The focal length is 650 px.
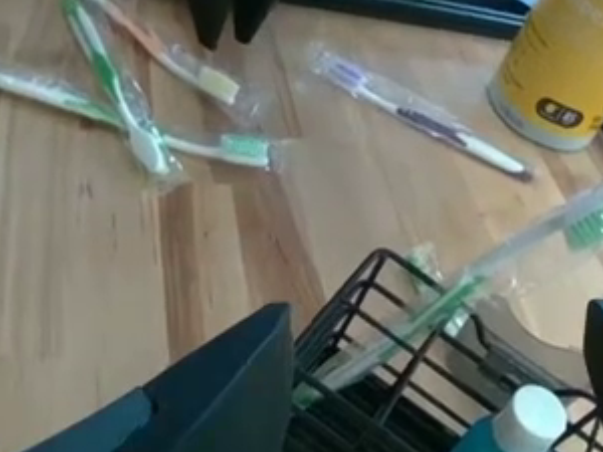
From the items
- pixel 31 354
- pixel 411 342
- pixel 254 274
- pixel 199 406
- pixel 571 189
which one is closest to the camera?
pixel 199 406

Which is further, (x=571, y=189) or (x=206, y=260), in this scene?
(x=571, y=189)

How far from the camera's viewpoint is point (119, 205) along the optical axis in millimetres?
380

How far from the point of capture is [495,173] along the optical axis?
0.490 meters

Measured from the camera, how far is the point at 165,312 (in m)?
0.343

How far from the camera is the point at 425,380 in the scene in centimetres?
35.7

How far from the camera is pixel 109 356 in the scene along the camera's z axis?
0.320m

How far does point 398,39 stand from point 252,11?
188mm

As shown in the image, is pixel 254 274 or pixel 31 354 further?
pixel 254 274

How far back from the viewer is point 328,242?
1.316ft

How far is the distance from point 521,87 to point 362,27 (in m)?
0.154

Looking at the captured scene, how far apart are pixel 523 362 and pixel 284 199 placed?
0.652ft

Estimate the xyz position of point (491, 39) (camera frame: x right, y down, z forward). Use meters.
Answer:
(0.191, -0.188, 0.629)

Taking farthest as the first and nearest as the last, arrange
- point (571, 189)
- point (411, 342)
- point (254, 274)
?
point (571, 189) > point (254, 274) > point (411, 342)

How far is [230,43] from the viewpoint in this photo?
1.660 feet

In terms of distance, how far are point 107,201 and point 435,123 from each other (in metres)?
0.255

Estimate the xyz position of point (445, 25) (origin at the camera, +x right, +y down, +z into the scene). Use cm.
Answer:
(14.0, -19.6, 61.3)

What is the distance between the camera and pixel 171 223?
38.0 cm

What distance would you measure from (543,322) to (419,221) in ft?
0.343

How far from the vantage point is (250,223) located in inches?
15.55

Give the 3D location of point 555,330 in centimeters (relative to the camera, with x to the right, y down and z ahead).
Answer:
(16.3, 6.7, 40.0)

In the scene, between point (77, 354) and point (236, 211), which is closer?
point (77, 354)

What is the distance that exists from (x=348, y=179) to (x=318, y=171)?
21 millimetres
